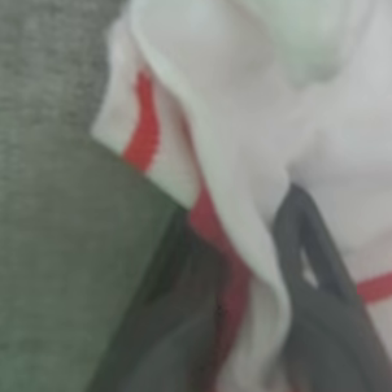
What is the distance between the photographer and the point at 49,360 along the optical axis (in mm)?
93

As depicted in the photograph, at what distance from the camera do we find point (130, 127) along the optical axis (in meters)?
0.085

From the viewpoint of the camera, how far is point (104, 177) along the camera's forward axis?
8.9 cm

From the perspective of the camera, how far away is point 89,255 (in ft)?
0.299

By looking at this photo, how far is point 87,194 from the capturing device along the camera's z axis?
3.52 inches

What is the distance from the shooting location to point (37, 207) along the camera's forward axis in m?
0.088

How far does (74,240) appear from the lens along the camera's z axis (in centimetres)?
9.0
